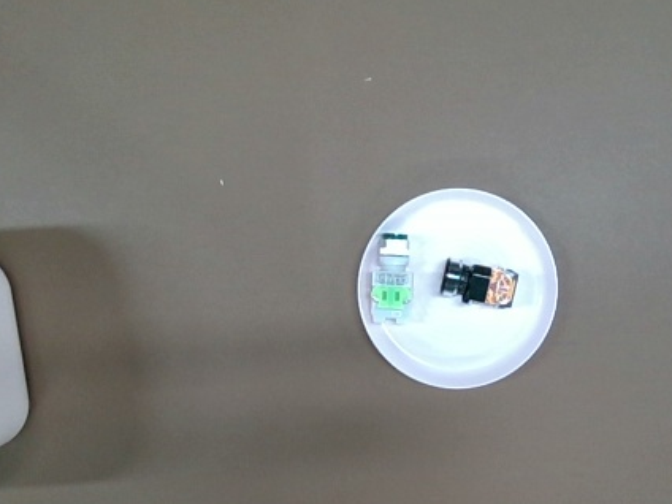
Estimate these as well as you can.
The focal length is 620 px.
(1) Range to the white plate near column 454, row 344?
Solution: 0.590 m
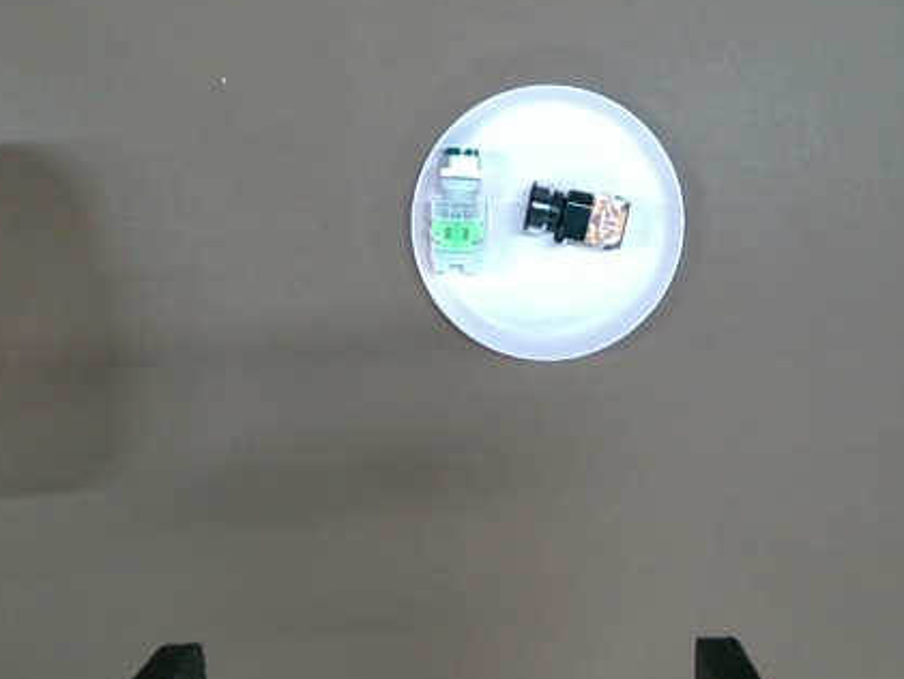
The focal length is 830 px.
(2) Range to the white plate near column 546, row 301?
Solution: 0.588 m
